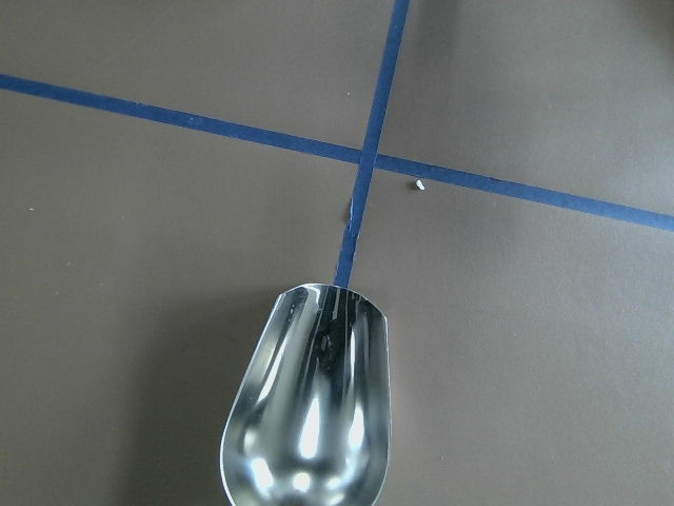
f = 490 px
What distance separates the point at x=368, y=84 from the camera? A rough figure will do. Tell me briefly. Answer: I'd estimate 34 centimetres.
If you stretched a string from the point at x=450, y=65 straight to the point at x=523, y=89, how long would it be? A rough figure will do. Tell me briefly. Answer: Around 5 centimetres, point to point.
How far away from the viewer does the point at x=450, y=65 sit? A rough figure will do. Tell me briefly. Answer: Looks like 34 centimetres.
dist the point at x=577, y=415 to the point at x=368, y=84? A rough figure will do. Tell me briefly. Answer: Somewhere around 26 centimetres.
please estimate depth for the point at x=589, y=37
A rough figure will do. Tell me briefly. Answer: That's 34 centimetres.
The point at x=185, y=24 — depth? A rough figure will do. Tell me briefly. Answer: 34 centimetres or so.
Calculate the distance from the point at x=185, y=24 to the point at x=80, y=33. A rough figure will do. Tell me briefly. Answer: About 7 centimetres, straight-line.
